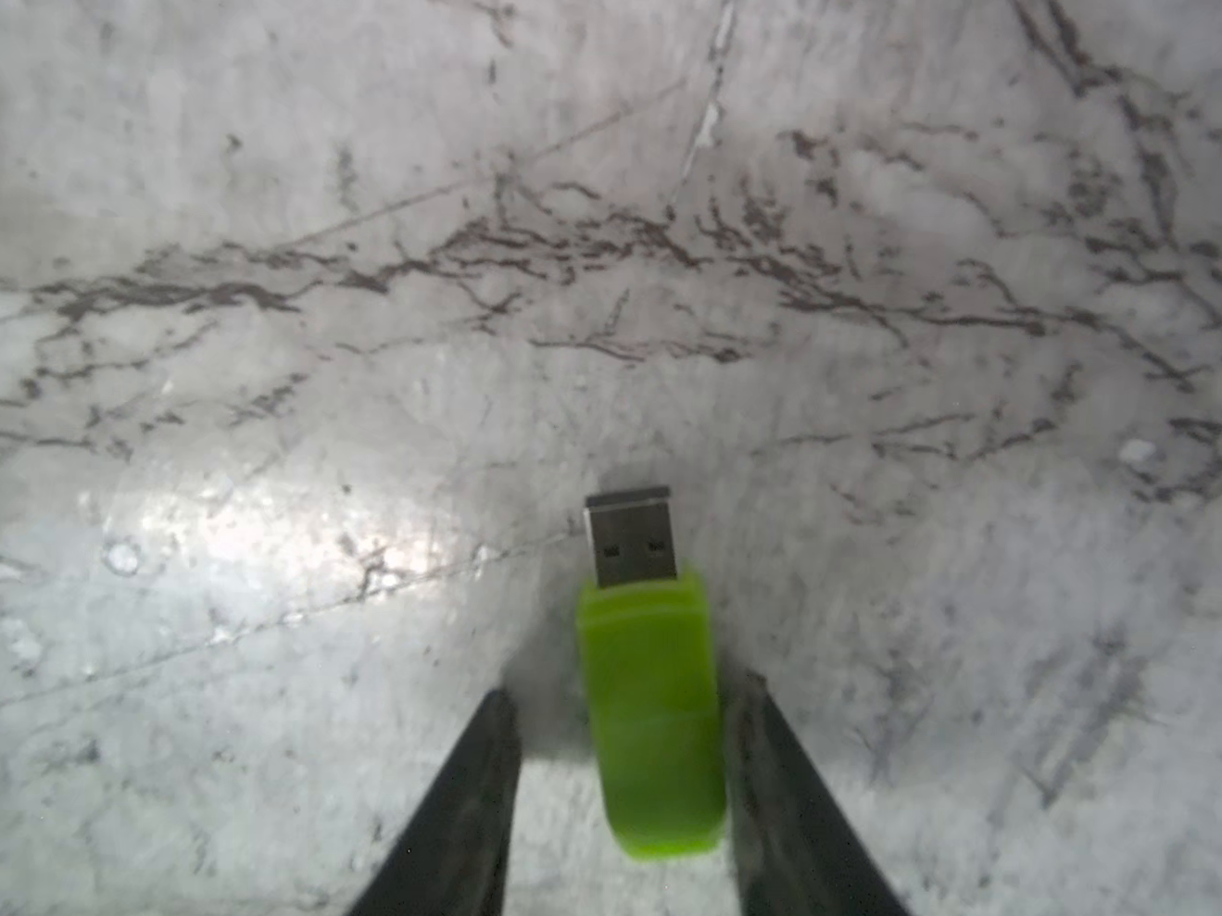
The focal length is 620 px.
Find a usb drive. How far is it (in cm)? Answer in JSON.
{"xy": [639, 616], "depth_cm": 8.4}
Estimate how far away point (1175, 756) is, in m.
0.10
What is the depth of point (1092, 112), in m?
0.08
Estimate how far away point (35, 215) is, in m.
0.08
